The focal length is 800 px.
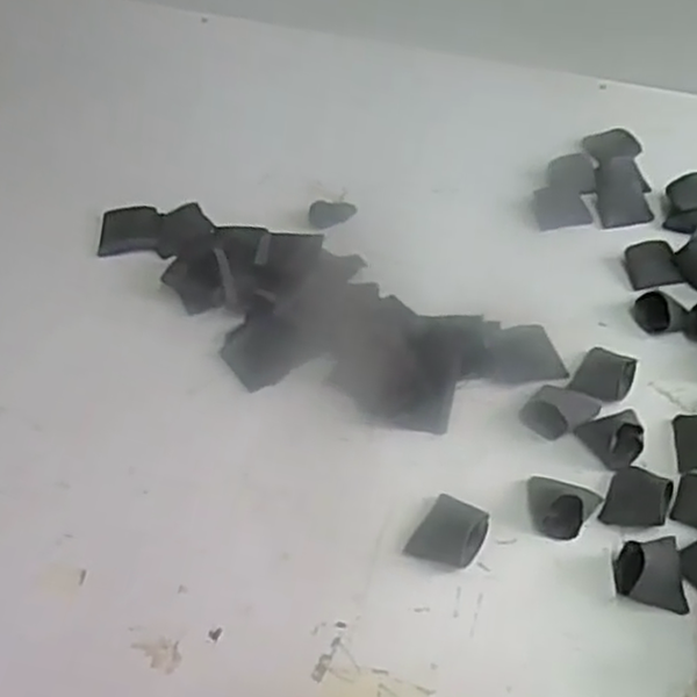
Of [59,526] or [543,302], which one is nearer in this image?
[59,526]

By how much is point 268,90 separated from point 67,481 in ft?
1.659

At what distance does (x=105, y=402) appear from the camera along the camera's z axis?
1.799 feet

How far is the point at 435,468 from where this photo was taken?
0.504 m

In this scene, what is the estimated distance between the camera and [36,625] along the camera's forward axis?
0.445m

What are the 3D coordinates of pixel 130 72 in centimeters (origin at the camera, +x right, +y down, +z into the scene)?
(-21.7, -27.5, 80.8)

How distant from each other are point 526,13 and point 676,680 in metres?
0.926

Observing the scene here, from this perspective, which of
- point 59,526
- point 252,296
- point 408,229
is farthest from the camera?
point 408,229

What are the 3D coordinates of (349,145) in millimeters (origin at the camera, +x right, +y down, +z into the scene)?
(1, -188, 742)

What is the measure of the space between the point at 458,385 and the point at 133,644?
25.7 cm

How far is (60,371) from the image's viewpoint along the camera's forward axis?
57.2 cm

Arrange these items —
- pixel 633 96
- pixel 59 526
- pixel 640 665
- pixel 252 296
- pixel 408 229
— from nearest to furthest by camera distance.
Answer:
pixel 640 665 < pixel 59 526 < pixel 252 296 < pixel 408 229 < pixel 633 96

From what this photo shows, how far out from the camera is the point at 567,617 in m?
0.442

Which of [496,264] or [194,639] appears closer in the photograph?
[194,639]

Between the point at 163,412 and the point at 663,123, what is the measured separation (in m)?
0.549

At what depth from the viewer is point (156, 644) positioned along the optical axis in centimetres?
44.0

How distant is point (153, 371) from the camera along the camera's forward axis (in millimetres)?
565

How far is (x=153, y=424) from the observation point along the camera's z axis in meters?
0.534

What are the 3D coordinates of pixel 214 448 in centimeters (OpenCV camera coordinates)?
(-8.8, 6.6, 52.3)

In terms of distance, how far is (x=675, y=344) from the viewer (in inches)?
22.63

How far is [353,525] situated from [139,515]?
0.131 meters

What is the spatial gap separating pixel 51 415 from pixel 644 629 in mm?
397

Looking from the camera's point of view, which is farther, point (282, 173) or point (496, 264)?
point (282, 173)
